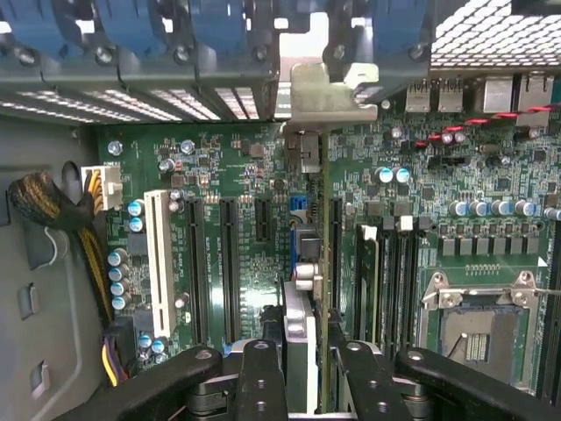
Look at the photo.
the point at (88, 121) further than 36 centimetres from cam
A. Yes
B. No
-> B
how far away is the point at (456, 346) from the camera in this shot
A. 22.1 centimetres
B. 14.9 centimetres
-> A
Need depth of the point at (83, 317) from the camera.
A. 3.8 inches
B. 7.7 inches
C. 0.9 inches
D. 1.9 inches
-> B
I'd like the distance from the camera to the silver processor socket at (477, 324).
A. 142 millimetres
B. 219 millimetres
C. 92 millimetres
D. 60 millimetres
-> B
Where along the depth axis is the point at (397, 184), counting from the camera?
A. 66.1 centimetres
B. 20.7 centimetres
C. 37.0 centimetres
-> B
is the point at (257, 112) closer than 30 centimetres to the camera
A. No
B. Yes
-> B
